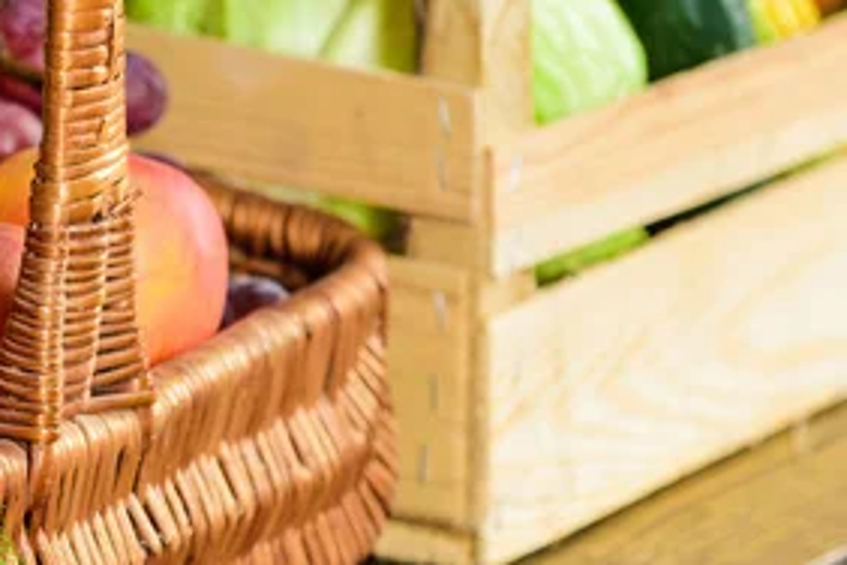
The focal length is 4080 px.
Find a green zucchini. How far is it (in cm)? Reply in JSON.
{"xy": [683, 7], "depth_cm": 147.8}
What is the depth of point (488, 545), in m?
1.361
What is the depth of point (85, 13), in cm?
114.4
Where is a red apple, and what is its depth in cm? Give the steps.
Position in the image: (157, 247)
Edge pixels: (1, 163), (223, 293)
Apparent size = sqrt((223 - 1)^2 + (293 - 163)^2) = 257 px
Actual size ≈ 7.9 cm
Distance = focal length * actual size / apparent size = 4080 * 7.9 / 257 = 125.4 cm
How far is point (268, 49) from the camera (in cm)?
142.2
